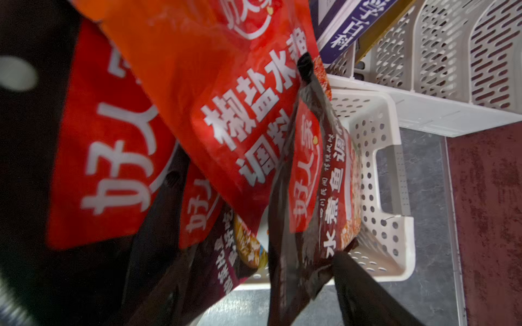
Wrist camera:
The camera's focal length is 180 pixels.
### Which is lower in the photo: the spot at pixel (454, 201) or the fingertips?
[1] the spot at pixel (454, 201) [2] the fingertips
2

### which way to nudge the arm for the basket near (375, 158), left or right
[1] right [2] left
1

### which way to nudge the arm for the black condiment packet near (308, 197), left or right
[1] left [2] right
2

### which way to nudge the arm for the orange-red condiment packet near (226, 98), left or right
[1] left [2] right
1

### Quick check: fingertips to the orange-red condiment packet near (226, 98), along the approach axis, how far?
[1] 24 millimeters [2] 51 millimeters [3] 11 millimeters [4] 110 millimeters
2

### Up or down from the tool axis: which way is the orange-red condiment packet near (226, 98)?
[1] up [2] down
1

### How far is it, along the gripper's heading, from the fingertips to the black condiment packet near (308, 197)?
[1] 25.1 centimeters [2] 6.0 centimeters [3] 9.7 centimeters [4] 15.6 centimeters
2

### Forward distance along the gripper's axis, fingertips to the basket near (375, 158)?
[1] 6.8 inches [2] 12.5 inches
1

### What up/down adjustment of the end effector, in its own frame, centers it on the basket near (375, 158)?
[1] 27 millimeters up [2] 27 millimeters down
2

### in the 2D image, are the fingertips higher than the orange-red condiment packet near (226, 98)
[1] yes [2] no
2

